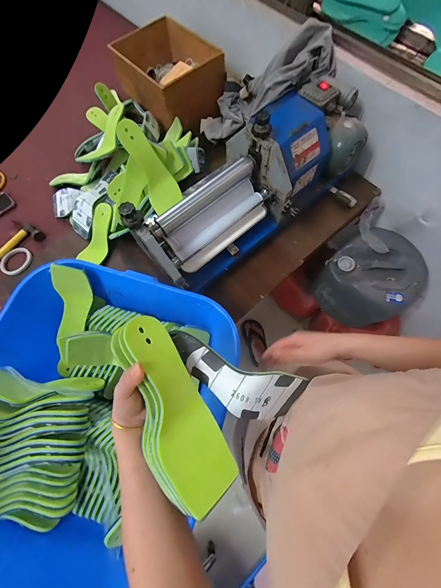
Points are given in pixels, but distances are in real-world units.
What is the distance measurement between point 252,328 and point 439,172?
92.0 centimetres

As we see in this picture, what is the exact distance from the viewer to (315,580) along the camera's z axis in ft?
0.514

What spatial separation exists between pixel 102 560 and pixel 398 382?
0.640m

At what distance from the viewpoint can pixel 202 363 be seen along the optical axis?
350 mm

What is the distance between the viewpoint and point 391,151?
2.346 feet

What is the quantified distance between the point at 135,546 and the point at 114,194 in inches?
27.68

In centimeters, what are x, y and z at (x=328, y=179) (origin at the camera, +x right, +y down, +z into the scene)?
(32.3, -34.2, 73.0)

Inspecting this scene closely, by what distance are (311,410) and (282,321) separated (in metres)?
1.124

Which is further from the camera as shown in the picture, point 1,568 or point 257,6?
point 257,6

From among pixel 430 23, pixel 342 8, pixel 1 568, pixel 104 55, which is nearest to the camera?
pixel 1 568

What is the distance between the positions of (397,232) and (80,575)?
46.53 inches

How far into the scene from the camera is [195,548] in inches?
11.29

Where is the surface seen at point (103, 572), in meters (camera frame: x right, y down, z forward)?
(-0.219, 0.524, 0.461)

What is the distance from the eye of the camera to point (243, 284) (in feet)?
2.343

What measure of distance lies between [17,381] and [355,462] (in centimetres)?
62.9

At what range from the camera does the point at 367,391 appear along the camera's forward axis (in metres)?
0.229

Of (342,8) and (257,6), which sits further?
(257,6)

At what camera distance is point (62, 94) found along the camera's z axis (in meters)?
1.021

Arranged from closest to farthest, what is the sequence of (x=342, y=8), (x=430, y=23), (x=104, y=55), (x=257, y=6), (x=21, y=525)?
(x=21, y=525)
(x=430, y=23)
(x=342, y=8)
(x=257, y=6)
(x=104, y=55)

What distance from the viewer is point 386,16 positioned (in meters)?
0.633

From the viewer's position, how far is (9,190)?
0.848m

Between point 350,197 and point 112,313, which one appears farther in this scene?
point 350,197

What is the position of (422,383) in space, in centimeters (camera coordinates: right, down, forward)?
(16.8, 7.4, 20.4)
